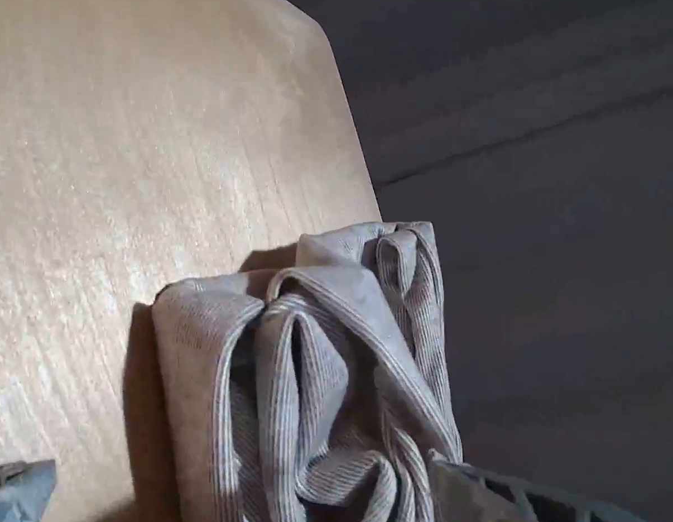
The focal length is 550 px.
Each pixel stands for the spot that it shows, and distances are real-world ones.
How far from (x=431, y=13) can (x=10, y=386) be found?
961mm

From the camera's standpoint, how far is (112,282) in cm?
15.6

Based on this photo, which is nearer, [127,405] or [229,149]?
[127,405]

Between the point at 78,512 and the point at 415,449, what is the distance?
0.316 ft

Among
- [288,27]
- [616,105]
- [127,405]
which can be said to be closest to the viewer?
[127,405]

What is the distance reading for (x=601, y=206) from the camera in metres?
0.888

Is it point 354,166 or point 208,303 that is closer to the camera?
point 208,303

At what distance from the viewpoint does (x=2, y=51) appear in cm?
13.9

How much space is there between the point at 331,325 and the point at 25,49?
4.75 inches

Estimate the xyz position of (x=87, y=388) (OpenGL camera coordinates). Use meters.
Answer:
(-0.066, -0.033, -0.136)

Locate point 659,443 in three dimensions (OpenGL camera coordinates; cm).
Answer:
(54.3, -29.3, -88.1)

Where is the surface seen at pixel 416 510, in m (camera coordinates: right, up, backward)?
(0.025, -0.072, -0.155)

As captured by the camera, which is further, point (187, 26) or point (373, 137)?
point (373, 137)

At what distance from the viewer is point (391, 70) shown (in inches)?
38.01

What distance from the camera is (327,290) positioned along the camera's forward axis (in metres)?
0.158

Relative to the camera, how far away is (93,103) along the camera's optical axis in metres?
0.170

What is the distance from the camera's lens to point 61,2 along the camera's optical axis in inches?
6.59

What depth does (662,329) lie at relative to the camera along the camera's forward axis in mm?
871

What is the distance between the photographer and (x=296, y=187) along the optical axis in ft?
1.002

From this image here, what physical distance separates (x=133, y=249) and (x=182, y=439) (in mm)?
63

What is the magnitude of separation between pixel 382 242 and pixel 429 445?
0.127 m

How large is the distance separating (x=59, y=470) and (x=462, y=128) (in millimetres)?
907

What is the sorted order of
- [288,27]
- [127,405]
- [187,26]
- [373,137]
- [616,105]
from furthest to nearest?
[373,137]
[616,105]
[288,27]
[187,26]
[127,405]
